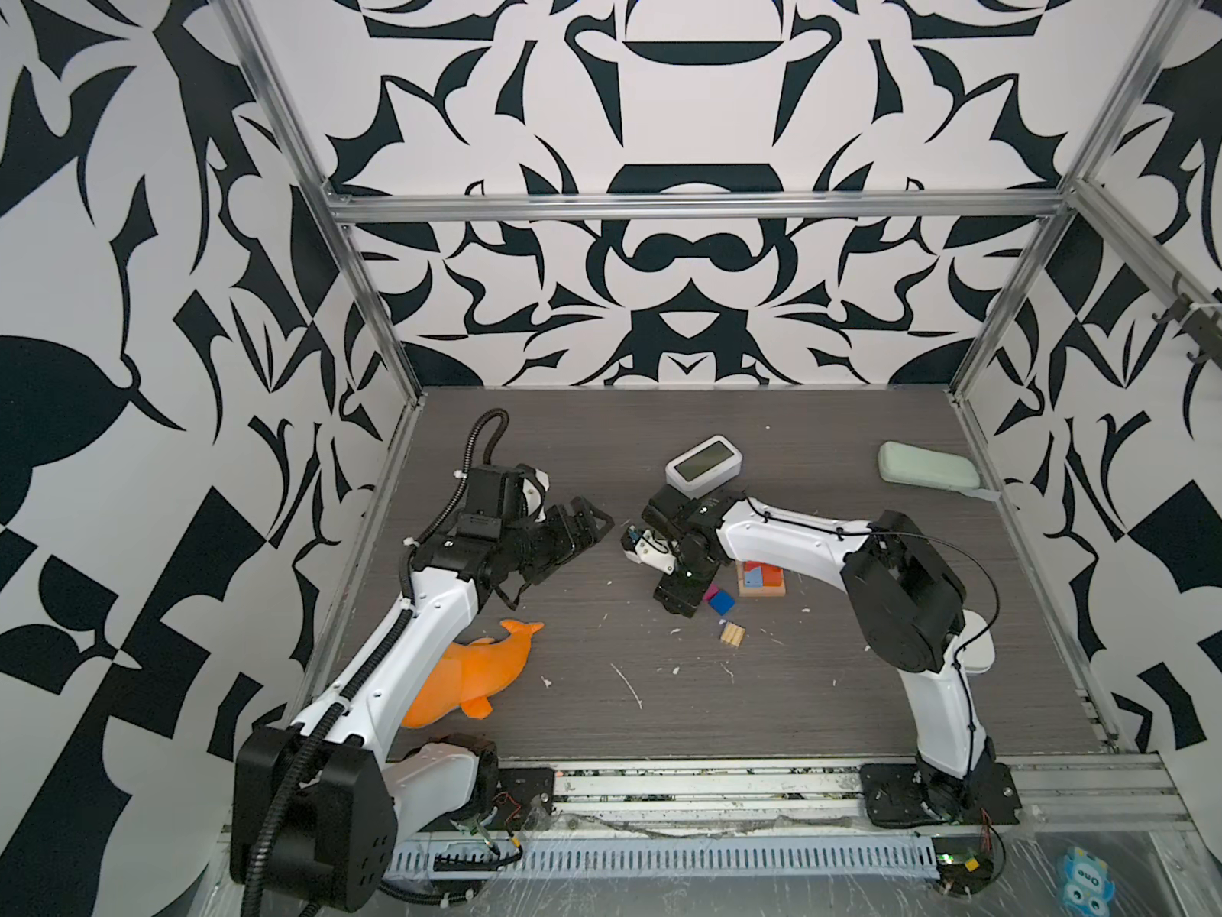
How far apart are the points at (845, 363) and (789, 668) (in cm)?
66.6
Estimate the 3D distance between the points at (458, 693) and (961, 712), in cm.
62.0
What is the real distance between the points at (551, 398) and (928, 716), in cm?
92.2
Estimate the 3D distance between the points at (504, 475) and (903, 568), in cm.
43.7
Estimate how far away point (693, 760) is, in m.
0.787
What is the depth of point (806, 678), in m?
0.854
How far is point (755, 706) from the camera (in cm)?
83.8
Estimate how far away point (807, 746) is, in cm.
80.2
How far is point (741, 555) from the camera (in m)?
0.675
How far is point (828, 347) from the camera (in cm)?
121.2
